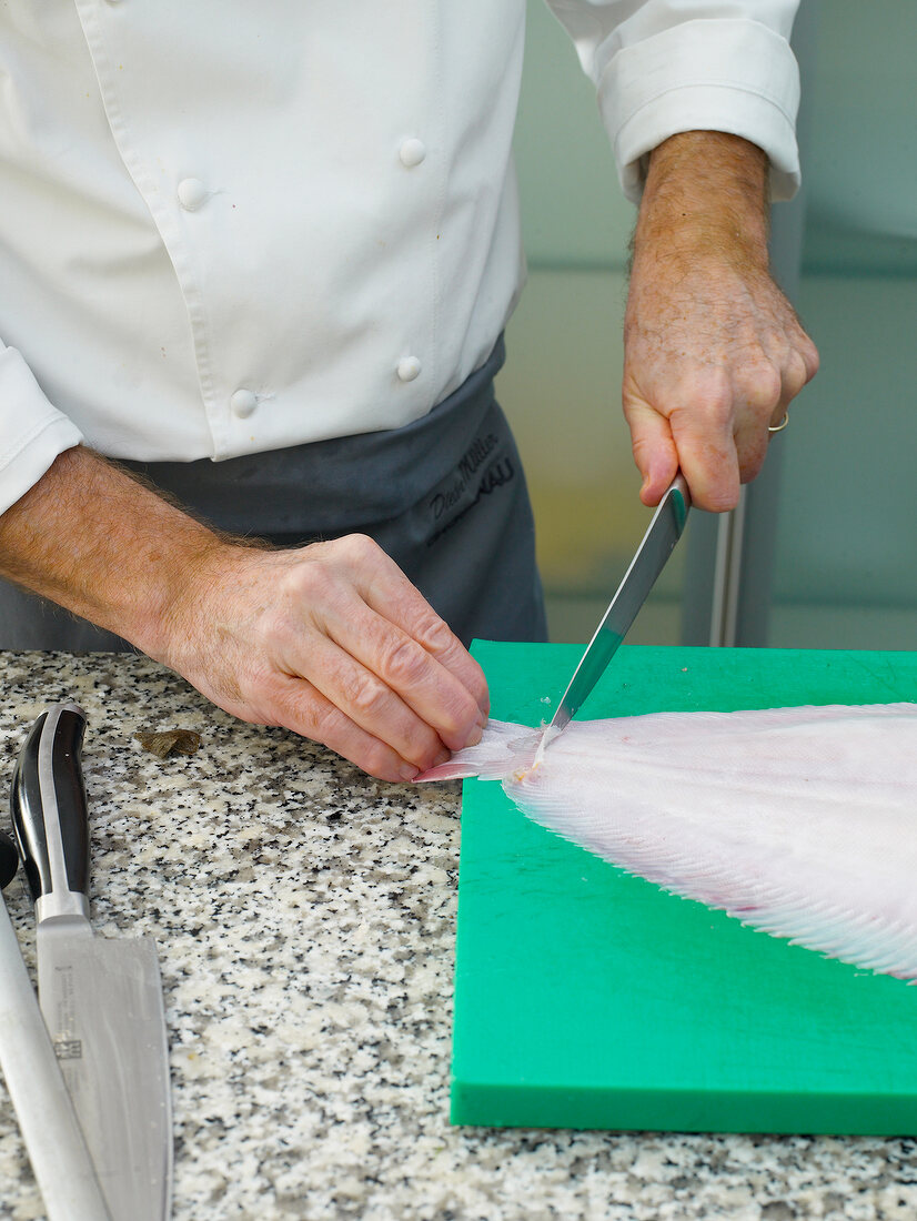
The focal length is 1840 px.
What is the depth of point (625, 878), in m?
0.803
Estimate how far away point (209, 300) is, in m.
0.995
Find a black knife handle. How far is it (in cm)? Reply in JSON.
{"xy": [53, 814], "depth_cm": 80.7}
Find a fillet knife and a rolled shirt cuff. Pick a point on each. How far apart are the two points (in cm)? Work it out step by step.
Fillet knife: at (624, 603), depth ≈ 92.4 cm
Rolled shirt cuff: at (704, 94), depth ≈ 112.2 cm
Difference in the image plane ≈ 31.8 cm
Depth difference = 112.2 − 92.4 = 19.8 cm
Total distance = √(difference in the image plane² + depth difference²) = √(31.8² + 19.8²) = 37.5 cm
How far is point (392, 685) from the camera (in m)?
0.871
